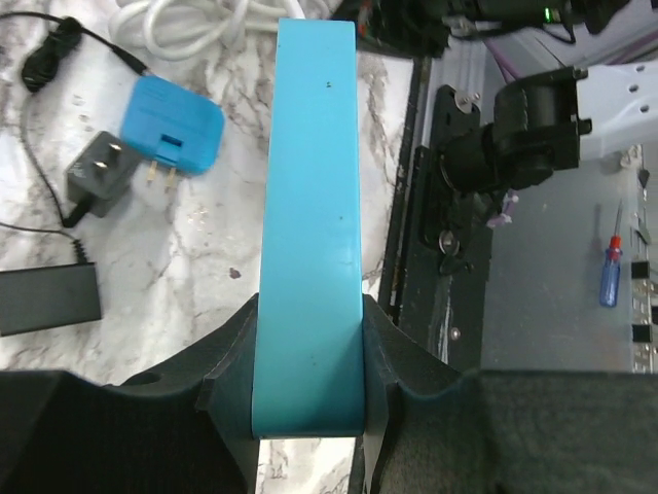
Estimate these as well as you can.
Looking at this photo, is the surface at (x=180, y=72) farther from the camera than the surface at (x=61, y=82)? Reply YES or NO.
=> YES.
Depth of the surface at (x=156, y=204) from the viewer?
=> About 28 cm.
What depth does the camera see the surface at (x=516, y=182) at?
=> About 38 cm.
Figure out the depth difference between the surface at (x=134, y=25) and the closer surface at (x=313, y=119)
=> About 15 cm.
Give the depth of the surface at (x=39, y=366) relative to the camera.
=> About 23 cm.
